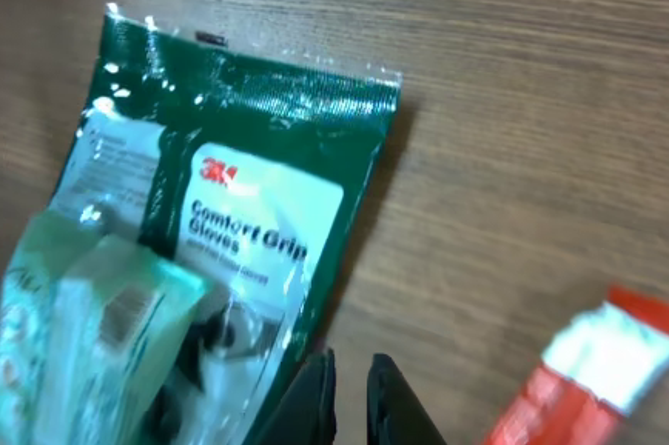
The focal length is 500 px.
Next: the barcode or the red packet, which is closer to the camera?
Answer:
the red packet
